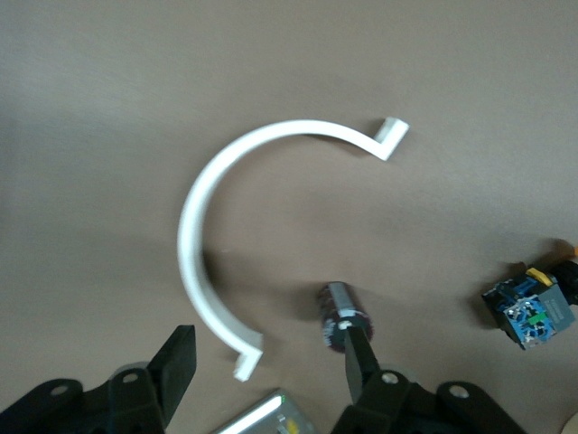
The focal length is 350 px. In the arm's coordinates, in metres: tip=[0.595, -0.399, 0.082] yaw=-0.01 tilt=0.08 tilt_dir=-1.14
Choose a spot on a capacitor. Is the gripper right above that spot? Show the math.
Capacitor: at (341, 317)
Spot straight below the gripper: (273, 291)
Gap right in the image ≈ 0.040 m
Gap up in the image ≈ 0.000 m
Image right, in the arm's axes = (cos(yaw), sin(yaw)) = (cos(-0.01), sin(-0.01)) = (1.000, -0.010)
Image up, in the arm's axes = (-sin(yaw), cos(yaw)) = (0.010, 1.000)
Move = gap right × image right + gap up × image up = 0.040 × (1.000, -0.010) + 0.000 × (0.010, 1.000) = (0.040, 0.000) m
Goal = tip + move = (0.595, -0.399) + (0.040, 0.000) = (0.635, -0.399) m
Length of the move = √(0.040² + 0.000²) = 0.040 m
Lined up (within 0.02 m)? 0.040 ≥ 0.02, so no
